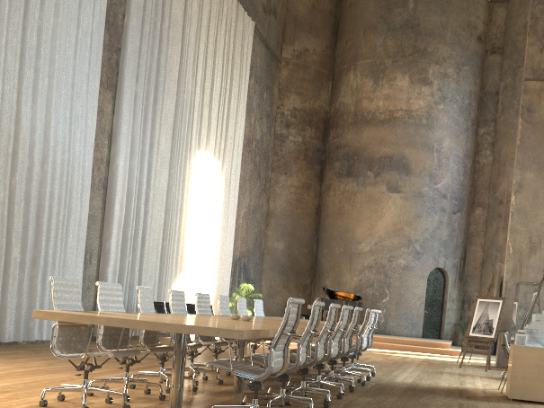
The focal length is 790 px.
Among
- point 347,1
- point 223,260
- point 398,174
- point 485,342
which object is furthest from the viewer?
point 347,1

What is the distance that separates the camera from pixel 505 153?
1002 inches

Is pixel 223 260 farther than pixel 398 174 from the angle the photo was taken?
No

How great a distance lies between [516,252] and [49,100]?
10.6 metres

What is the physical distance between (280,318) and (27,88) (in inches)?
195

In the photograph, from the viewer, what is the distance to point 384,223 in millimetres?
24899

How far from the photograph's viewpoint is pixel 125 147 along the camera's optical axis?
49.4 ft

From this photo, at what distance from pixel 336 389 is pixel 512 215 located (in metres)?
9.81

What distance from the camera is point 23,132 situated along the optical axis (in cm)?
1175

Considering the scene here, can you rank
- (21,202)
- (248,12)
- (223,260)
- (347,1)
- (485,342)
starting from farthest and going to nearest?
(347,1) > (248,12) > (223,260) > (485,342) > (21,202)

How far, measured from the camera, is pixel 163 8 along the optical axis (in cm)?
1658

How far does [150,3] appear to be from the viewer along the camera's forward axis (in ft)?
52.0

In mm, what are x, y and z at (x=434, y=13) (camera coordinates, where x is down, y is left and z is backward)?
(-5885, -5095, -25657)

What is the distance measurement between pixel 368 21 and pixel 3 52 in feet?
55.8

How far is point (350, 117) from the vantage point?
85.9 ft

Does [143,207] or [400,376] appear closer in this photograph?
[400,376]

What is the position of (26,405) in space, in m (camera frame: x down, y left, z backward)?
(1.56, 1.91, -6.04)

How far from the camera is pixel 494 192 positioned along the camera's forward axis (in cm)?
2577

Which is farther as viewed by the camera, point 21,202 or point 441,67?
point 441,67

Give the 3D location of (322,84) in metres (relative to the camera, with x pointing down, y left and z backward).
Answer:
(-3.98, -1.71, -27.46)

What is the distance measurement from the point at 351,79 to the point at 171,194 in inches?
434

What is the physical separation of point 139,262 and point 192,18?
5716 mm

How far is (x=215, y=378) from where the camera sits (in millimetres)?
9390
